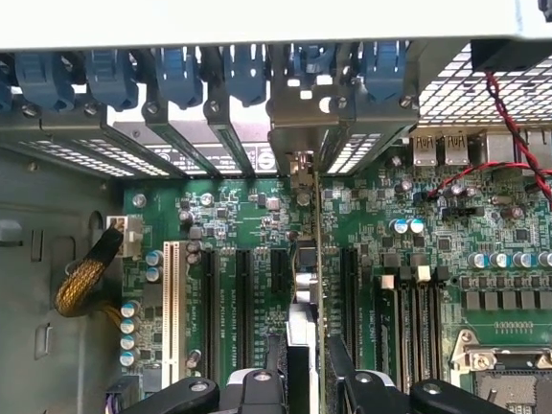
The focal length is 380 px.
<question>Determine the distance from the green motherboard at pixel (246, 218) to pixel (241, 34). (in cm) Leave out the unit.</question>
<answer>15.5</answer>
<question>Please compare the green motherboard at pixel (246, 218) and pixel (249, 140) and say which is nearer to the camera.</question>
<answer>pixel (249, 140)</answer>
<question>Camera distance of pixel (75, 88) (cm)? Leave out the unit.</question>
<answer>11.9</answer>
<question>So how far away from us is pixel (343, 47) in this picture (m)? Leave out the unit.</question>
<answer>0.114</answer>
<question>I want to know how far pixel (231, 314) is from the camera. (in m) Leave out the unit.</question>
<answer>0.223</answer>
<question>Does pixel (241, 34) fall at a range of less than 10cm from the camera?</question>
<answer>Yes.</answer>
